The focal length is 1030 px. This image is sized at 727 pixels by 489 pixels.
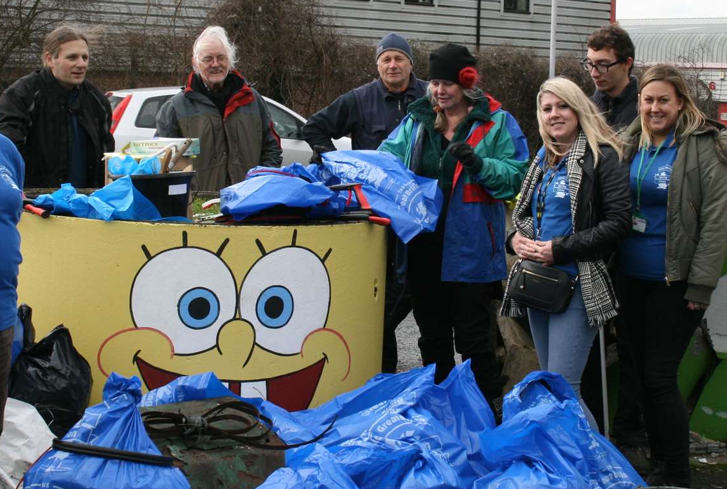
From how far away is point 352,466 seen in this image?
3429mm

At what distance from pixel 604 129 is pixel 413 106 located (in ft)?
3.33

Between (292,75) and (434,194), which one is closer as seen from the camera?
(434,194)

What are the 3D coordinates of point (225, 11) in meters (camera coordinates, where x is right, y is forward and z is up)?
(-2.47, 18.43, 4.17)

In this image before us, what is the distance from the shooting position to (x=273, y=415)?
410cm

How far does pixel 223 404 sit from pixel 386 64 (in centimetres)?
236

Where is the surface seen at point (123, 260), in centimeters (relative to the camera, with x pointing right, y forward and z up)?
(-100, 429, -7)

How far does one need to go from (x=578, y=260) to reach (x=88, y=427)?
2.02m

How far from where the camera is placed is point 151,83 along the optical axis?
744 inches

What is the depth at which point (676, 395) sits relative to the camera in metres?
4.25

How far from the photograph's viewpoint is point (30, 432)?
13.0 feet

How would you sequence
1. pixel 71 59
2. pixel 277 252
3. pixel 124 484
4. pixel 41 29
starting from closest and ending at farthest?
pixel 124 484 → pixel 277 252 → pixel 71 59 → pixel 41 29

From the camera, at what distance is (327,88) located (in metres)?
19.2

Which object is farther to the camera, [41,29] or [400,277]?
[41,29]

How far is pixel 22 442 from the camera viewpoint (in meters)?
3.91

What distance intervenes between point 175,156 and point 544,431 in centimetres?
235

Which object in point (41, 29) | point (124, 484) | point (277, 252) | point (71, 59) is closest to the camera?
point (124, 484)

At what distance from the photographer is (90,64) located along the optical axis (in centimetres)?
1894

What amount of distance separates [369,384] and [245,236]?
83 centimetres

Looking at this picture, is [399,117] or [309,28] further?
[309,28]

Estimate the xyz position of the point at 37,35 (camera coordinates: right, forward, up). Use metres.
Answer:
(-5.65, 17.84, 3.61)

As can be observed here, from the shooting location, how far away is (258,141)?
5.77 m

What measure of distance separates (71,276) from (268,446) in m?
1.18
